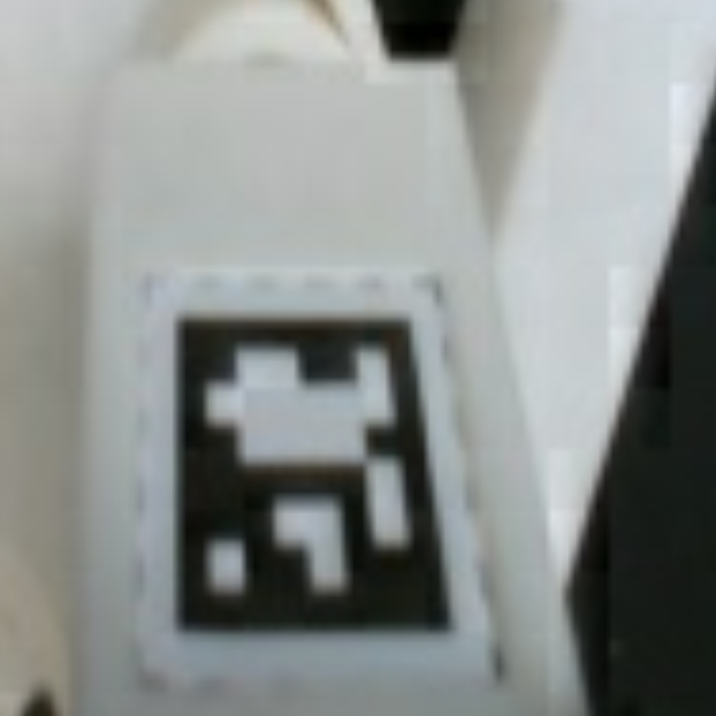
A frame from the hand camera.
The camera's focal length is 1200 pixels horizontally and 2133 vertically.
Depth of pixel (681, 118) from the viewer?
Options: 23.8cm | 9.0cm | 38.5cm | 14.6cm
Answer: 14.6cm
From the camera's point of view, which is nearer: pixel (620, 239) or pixel (628, 674)?
Options: pixel (628, 674) | pixel (620, 239)
Answer: pixel (620, 239)
Compute the depth of pixel (506, 476) in camera coordinates.
Options: 15.8cm | 8.6cm
Answer: 8.6cm
i need the depth for pixel (26, 239)
Options: 1.8cm | 3.7cm | 15.3cm | 7.5cm
Answer: 15.3cm
Pixel (41, 430): more than 10cm from the lens or not?
Options: Yes | No
Answer: Yes
how far apart pixel (506, 476) and pixel (681, 118)
Options: 6.9cm | 4.8cm | 3.3cm
Answer: 6.9cm
I'd like the distance from the camera to pixel (582, 605).
Options: 19.2cm | 10.4cm
Answer: 19.2cm
